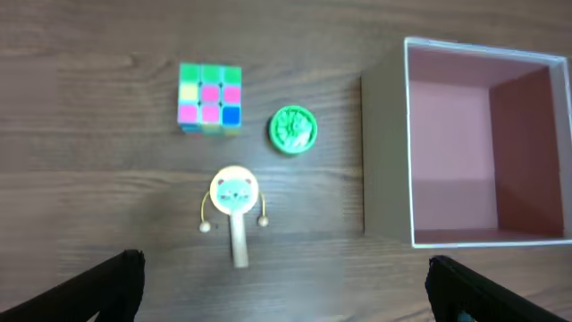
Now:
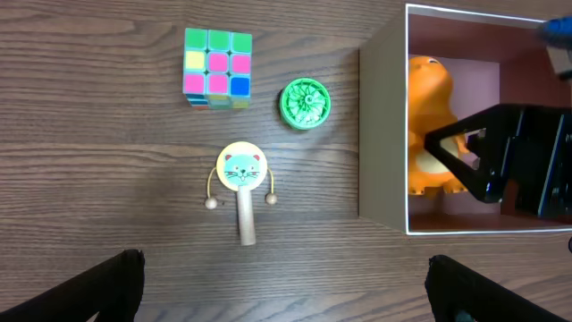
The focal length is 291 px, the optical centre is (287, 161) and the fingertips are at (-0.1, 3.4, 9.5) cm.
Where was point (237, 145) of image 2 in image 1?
[229, 170]
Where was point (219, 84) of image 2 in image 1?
[211, 114]
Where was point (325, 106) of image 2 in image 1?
[312, 132]
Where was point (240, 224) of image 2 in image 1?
[233, 247]
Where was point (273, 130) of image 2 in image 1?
[263, 155]
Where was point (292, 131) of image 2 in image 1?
[282, 155]
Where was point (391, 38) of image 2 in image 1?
[388, 67]
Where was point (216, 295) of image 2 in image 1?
[210, 318]
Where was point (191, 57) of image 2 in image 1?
[185, 90]
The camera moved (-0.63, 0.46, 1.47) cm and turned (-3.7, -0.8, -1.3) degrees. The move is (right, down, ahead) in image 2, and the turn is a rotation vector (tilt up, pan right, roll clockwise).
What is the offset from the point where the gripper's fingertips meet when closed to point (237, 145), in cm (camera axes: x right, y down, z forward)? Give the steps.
Match in image 1: (229, 170)
Lens distortion: small
Corrected for the turn = (229, 170) rotated by (3.7, 0.8, 1.3) degrees = (233, 150)
Parallax in y = 150 - 145 = 5 px, too small to triangulate
Depth ≈ 29.5 cm
Right of the camera = (x - centre x) · depth / focal length = (237 - 287) · 29.5 / 291 = -5.1 cm
Down from the camera = (y - centre y) · depth / focal length = (145 - 161) · 29.5 / 291 = -1.6 cm
Offset = (right, down, depth) - fingertips = (-5.1, -1.6, 29.5) - (-0.1, 3.4, 9.5) = (-5.0, -5.0, 20.0) cm
If I closed now, would that point be between the fingertips? no
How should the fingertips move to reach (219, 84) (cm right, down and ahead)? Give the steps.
Match in image 1: (211, 114)
Lens distortion: small
Corrected for the turn = (211, 114) rotated by (3.7, 0.8, 1.3) degrees = (216, 93)
Parallax in y = 93 - 84 = 9 px, too small to triangulate
Depth ≈ 24.6 cm
Right of the camera = (x - centre x) · depth / focal length = (219 - 287) · 24.6 / 291 = -5.7 cm
Down from the camera = (y - centre y) · depth / focal length = (84 - 161) · 24.6 / 291 = -6.5 cm
Offset = (right, down, depth) - fingertips = (-5.7, -6.5, 24.6) - (-0.1, 3.4, 9.5) = (-5.6, -9.9, 15.1) cm
If I closed now, would that point be between the fingertips? no
